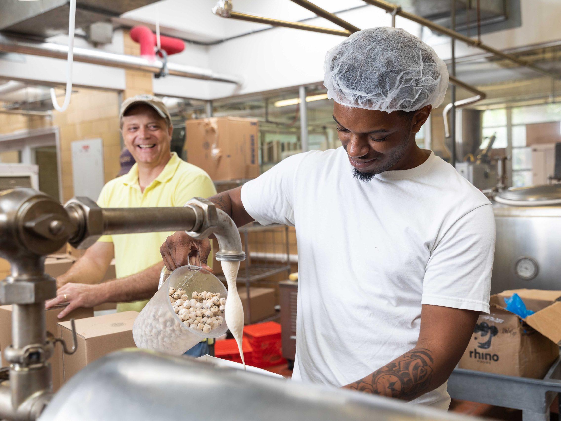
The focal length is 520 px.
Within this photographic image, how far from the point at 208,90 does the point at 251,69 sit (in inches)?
23.5

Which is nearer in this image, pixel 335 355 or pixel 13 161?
pixel 335 355

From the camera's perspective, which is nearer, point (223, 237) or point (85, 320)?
point (223, 237)

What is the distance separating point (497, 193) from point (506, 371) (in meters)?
1.44

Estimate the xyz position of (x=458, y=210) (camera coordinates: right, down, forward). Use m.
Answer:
(0.36, 0.00, 1.04)

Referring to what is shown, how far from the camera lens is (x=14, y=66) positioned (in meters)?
3.84

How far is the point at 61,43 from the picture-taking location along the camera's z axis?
13.8 feet

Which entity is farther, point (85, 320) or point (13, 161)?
point (13, 161)

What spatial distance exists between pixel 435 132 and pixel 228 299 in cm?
372

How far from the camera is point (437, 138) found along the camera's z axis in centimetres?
430

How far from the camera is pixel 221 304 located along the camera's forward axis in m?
1.02

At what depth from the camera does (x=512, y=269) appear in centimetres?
273

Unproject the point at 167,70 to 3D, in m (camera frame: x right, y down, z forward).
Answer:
(-0.97, -1.21, 4.44)

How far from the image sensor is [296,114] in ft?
16.4

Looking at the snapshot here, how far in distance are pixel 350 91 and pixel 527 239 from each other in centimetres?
196

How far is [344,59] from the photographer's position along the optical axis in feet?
3.73

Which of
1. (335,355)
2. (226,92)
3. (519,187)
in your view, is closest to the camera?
(335,355)

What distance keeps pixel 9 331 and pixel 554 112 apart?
13.2ft

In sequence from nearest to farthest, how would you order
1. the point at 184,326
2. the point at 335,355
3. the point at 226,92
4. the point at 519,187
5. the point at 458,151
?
the point at 184,326
the point at 335,355
the point at 519,187
the point at 458,151
the point at 226,92

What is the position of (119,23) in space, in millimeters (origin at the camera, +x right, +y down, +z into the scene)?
(-1425, -1659, 4549)

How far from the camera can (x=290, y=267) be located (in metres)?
5.02

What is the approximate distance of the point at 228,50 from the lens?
17.3ft

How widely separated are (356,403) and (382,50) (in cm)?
86
